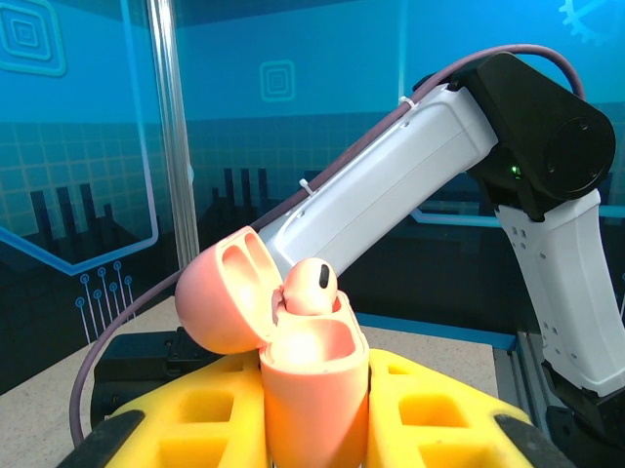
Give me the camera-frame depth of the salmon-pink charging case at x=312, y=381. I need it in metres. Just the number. 0.065
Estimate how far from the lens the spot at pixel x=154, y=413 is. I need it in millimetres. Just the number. 66
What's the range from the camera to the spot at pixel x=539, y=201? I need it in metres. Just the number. 0.273
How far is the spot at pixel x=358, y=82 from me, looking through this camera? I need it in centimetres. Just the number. 69.7
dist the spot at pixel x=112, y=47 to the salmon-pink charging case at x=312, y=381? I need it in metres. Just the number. 0.836
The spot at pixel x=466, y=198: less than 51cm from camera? No.
